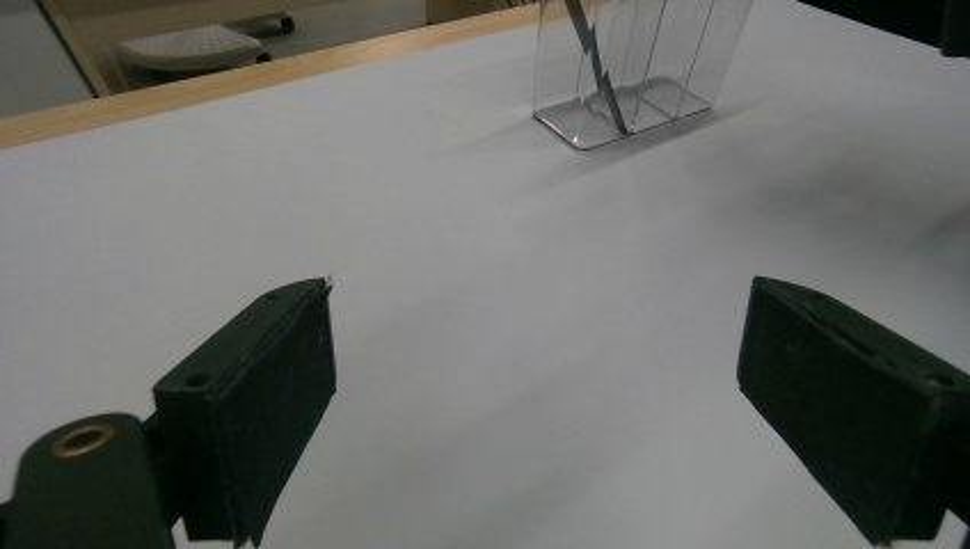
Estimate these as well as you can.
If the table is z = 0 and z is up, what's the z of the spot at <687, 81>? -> 3.0cm.
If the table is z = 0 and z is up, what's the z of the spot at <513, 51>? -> 0.0cm.
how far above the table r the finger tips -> 8.7cm.
